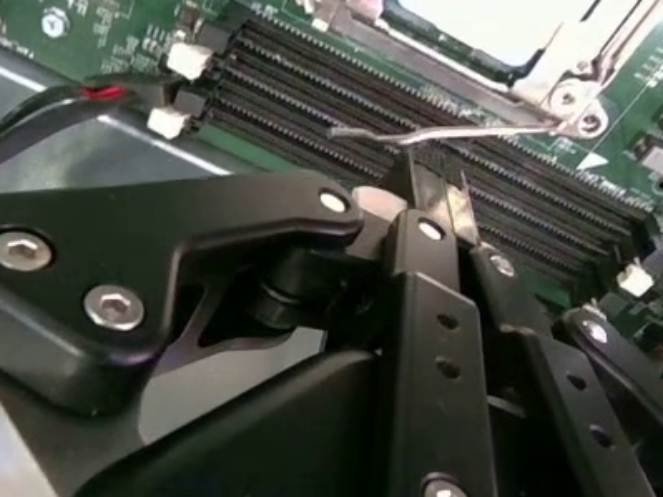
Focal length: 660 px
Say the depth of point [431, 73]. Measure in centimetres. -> ~17.8 cm
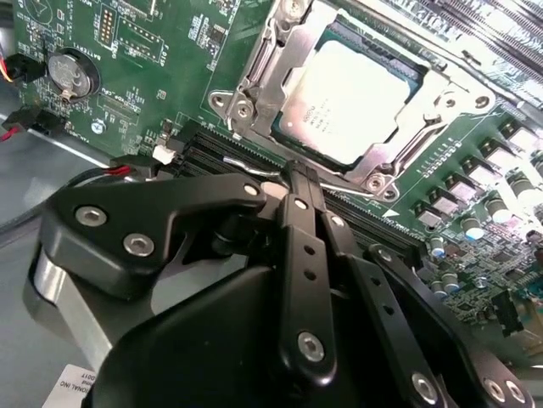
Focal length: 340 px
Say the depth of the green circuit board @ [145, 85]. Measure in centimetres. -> ~15.5 cm
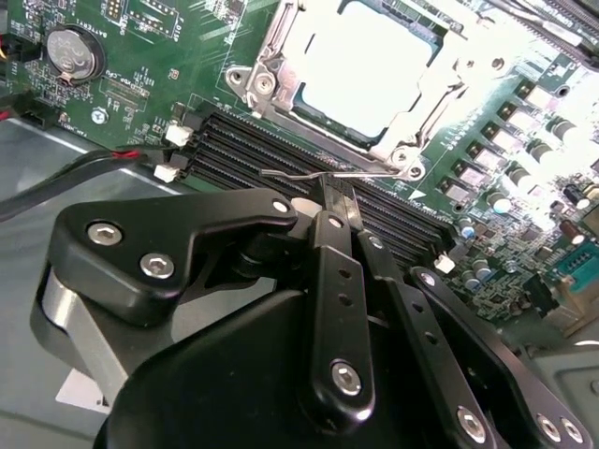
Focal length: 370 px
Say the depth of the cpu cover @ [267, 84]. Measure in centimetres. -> ~15.6 cm
